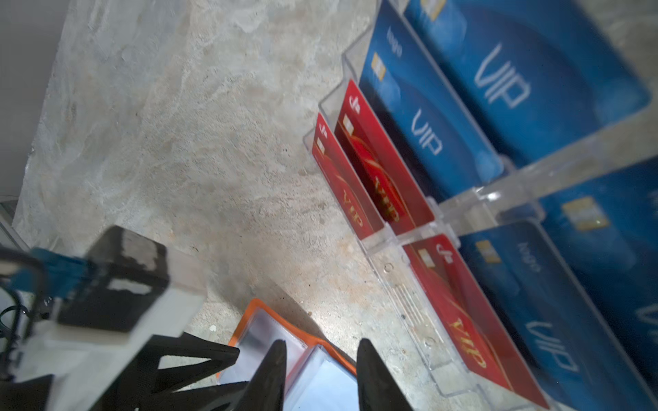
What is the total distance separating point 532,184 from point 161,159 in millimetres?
333

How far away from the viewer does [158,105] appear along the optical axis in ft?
0.901

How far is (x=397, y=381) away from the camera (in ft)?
0.633

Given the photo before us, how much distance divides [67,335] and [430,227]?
16.6cm

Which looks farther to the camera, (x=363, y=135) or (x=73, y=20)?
(x=73, y=20)

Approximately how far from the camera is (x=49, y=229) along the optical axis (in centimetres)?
35.6

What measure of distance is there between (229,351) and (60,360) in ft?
0.371

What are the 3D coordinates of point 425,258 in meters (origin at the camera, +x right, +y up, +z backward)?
(0.064, -0.021, -0.137)

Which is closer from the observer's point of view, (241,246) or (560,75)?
(560,75)

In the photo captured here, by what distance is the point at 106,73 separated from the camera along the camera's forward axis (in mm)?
304

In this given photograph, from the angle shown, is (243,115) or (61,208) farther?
(61,208)

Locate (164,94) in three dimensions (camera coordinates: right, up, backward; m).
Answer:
(-0.180, 0.141, -0.271)

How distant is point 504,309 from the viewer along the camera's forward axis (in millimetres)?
113

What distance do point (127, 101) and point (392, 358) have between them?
0.407 m

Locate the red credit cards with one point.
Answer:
(370,178)

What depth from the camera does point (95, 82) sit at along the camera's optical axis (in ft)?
1.025

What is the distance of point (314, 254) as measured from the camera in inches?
8.43

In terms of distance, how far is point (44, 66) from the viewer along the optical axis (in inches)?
13.78
